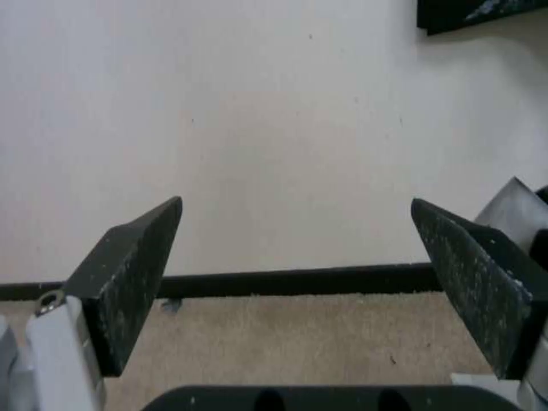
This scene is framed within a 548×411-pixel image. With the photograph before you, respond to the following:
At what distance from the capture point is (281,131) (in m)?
0.554

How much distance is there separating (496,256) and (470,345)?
0.532 m

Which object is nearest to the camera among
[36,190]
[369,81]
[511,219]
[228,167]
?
[511,219]

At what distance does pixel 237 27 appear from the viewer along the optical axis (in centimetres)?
50.0

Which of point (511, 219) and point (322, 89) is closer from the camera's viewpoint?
point (511, 219)

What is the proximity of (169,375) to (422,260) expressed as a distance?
1.948ft

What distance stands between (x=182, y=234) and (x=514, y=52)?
69.7cm

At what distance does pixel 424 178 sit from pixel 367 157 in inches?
4.36

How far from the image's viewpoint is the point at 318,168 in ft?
1.855

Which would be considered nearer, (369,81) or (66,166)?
(369,81)

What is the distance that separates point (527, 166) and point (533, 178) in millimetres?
21

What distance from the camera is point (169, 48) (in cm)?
54.0

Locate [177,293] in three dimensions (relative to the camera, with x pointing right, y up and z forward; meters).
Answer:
(-0.264, -0.177, 0.777)

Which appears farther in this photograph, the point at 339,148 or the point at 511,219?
the point at 339,148

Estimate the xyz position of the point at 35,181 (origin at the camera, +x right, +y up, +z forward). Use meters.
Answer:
(-0.644, 0.055, 0.750)

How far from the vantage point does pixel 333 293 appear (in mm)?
653

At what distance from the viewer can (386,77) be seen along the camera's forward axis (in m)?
0.479

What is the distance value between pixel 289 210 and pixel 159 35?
1.209 feet

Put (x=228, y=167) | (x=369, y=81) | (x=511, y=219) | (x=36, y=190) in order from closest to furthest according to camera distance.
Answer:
(x=511, y=219) < (x=369, y=81) < (x=228, y=167) < (x=36, y=190)

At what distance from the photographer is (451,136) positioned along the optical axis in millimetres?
490

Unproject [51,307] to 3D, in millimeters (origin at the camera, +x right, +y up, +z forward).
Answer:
(-54, -18, 68)

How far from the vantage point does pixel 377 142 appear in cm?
52.2

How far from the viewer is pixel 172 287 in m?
0.775
